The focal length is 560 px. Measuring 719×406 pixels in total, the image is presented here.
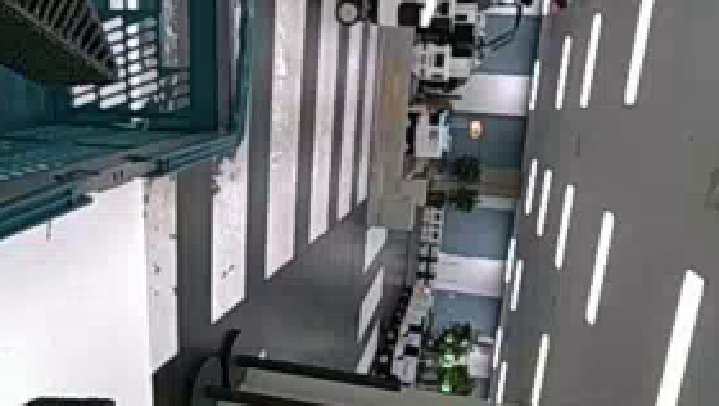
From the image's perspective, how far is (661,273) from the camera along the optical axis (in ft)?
14.638

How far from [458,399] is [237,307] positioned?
4.268 feet

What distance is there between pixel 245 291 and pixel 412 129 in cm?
648.2

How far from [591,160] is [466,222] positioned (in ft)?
20.706

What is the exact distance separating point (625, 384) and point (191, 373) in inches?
157.20

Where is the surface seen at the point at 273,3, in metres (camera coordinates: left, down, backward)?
(0.455, -1.043, -2.974)

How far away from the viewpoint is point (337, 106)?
4.664 metres

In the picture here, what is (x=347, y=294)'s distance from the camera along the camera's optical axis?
6.066 meters

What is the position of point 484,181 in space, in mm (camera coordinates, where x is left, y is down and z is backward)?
(-2911, -495, -13407)

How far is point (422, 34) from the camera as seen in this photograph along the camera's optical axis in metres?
8.817

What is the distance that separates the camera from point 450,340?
1067.6 cm

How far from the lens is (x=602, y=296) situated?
236.92 inches

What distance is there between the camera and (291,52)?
3336 millimetres

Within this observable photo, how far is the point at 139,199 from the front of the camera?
0.561m

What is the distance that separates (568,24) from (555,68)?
977 mm

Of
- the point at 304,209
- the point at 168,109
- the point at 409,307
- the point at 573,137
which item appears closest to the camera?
the point at 168,109

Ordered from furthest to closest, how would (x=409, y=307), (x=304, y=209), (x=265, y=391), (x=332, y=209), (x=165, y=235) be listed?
(x=409, y=307) → (x=332, y=209) → (x=304, y=209) → (x=265, y=391) → (x=165, y=235)

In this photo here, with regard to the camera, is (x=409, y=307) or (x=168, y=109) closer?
(x=168, y=109)

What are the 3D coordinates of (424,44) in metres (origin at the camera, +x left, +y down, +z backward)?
(-0.983, -2.400, -8.758)

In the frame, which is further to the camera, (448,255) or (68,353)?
(448,255)

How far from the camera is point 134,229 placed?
0.556 m

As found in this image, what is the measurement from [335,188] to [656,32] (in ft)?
11.017

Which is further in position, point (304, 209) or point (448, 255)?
point (448, 255)
